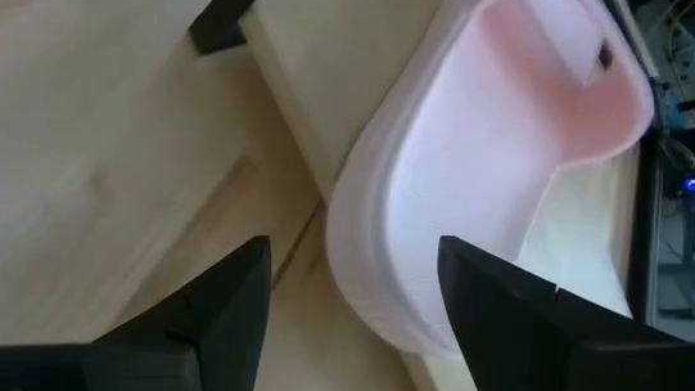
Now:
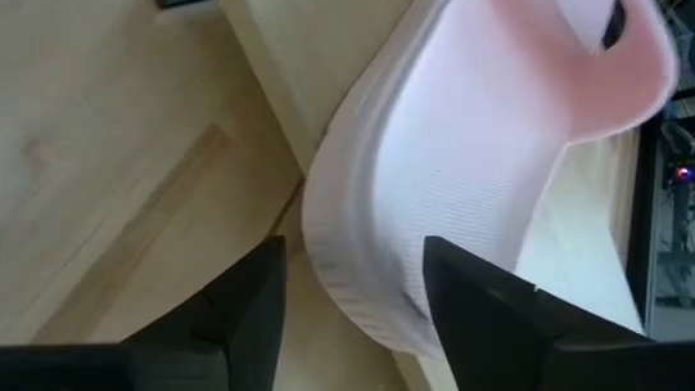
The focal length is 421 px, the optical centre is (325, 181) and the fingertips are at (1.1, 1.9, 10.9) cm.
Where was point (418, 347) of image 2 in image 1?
[422, 347]
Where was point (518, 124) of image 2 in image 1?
[514, 153]
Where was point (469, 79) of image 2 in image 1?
[468, 115]
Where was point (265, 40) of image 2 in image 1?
[293, 88]
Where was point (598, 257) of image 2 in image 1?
[593, 272]
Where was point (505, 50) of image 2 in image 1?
[501, 88]
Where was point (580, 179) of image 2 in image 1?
[578, 196]
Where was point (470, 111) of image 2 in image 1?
[470, 143]
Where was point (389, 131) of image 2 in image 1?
[400, 163]
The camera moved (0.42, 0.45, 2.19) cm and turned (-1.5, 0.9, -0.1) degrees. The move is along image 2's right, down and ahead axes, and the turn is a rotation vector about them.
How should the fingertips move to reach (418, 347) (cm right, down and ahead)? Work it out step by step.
Match in image 1: (422, 347)
Lens distortion: small
With the camera's turn undone = (422, 347) rotated by (1.5, -0.9, 0.1) degrees = (414, 334)
Disparity in y = 334 - 347 = -13 px
Pixels from centre = 334 - 181 = 153 px
Depth = (focal length * move down - pixels from centre * move ahead) / disparity = (421 * 0.45 - 153 * 2.19) / (-13) = (189.45 - 335.07) / (-13) = -145.62 / (-13) = 11.2 cm
Right of the camera = (x - centre x) * depth / focal length = (418 - 325) * 11.2 / 421 = 2.5 cm
Down from the camera = (y - centre y) * depth / focal length = (347 - 181) * 11.2 / 421 = 4.4 cm
From the fingertips = (right, down, depth) - fingertips = (2.5, 4.4, 11.2) - (1.1, 1.9, 10.9) = (1.4, 2.5, 0.3) cm
Would closing now pinch that exact spot? no
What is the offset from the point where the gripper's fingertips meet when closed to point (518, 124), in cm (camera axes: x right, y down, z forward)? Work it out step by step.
Match in image 1: (514, 153)
Lens distortion: small, but the parallax is too slight for a reliable depth
Depth by eye: about 17.2 cm
Right of the camera = (x - centre x) * depth / focal length = (518 - 325) * 17.2 / 421 = 7.9 cm
Down from the camera = (y - centre y) * depth / focal length = (124 - 181) * 17.2 / 421 = -2.3 cm
From the fingertips = (right, down, depth) - fingertips = (7.9, -2.3, 17.2) - (1.1, 1.9, 10.9) = (6.8, -4.2, 6.3) cm
Would closing now pinch that exact spot? no
